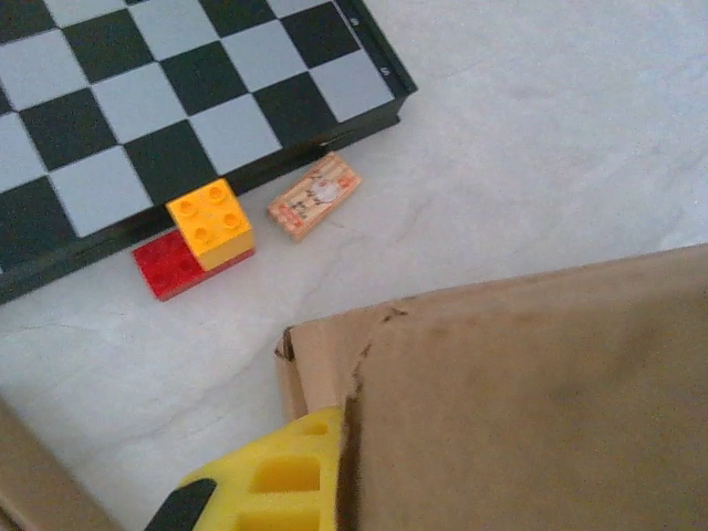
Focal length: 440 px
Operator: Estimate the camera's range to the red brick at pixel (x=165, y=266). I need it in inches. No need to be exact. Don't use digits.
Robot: Ten inches.
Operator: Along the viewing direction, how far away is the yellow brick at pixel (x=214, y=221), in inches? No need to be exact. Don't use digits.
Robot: Nine inches.
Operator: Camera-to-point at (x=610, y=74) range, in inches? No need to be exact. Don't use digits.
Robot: Fourteen inches.
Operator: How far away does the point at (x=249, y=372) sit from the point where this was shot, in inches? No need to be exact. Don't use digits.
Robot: Ten inches.
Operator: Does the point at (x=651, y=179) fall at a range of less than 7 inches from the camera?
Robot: No.
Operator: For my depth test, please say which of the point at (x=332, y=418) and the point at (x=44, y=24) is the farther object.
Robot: The point at (x=44, y=24).
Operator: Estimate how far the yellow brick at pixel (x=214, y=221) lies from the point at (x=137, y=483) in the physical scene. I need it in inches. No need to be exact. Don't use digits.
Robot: Six inches.
